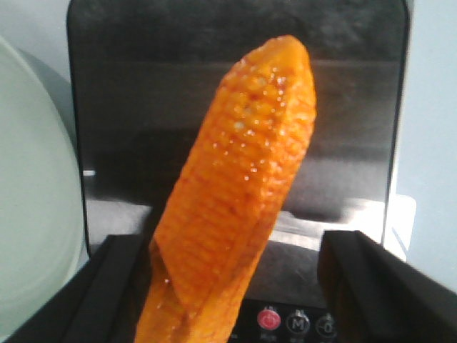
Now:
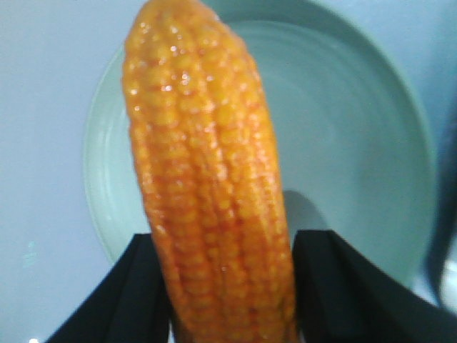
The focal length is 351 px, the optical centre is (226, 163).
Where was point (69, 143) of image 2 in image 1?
out of view
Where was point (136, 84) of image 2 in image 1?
moved
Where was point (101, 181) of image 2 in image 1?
out of view
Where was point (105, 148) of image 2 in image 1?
out of view
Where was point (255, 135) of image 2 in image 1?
moved
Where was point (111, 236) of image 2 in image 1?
out of view
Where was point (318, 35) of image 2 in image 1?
out of view
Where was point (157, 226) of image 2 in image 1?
moved
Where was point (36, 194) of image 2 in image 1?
out of view
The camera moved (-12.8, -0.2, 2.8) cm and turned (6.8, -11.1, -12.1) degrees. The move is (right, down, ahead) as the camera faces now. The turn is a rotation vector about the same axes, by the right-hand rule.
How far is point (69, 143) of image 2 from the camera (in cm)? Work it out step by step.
Match in image 1: out of view, so can't triangulate
Depth: about 26.7 cm
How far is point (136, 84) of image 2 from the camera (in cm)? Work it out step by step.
Match in image 1: it moved, so can't triangulate
Depth: about 8.5 cm
